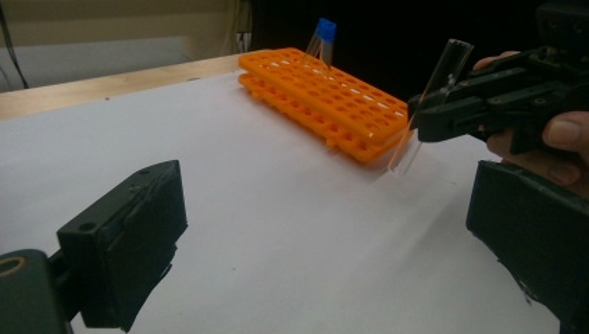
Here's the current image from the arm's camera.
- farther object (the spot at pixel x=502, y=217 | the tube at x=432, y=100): tube at x=432, y=100
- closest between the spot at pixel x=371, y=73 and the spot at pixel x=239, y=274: spot at pixel x=239, y=274
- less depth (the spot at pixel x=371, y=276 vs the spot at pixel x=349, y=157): spot at pixel x=371, y=276
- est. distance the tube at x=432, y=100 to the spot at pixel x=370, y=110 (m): 0.175
